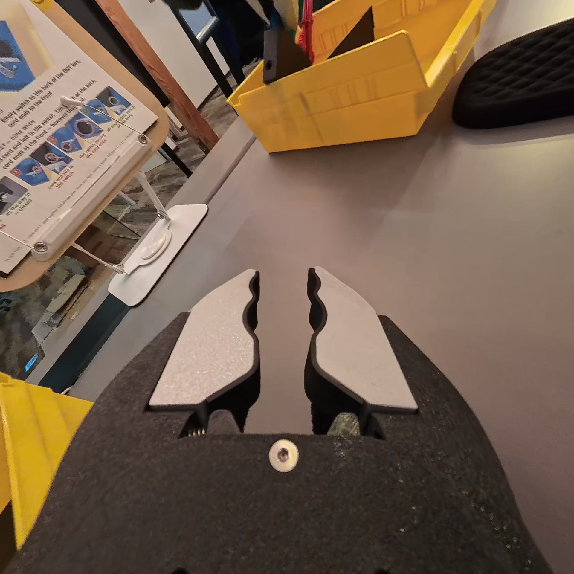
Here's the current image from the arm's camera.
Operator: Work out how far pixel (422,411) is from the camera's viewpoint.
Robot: ~6.2 cm.
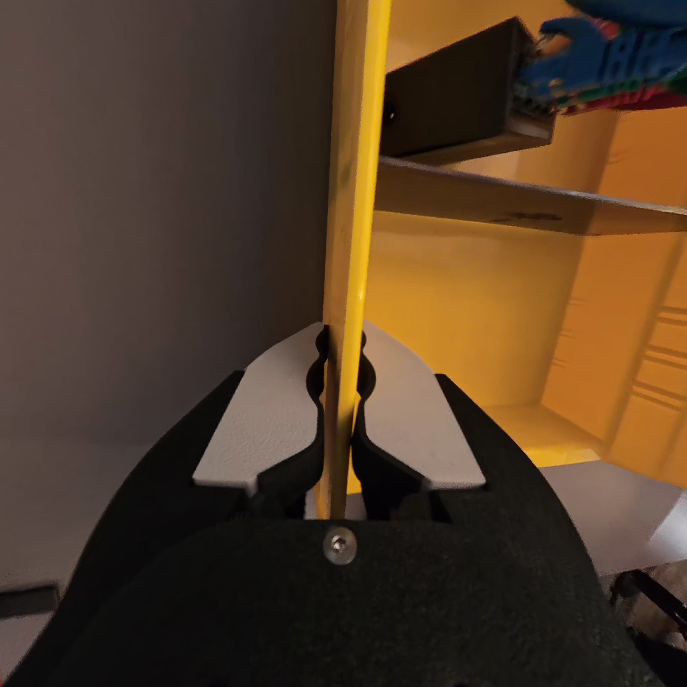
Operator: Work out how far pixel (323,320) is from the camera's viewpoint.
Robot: ~16.5 cm.
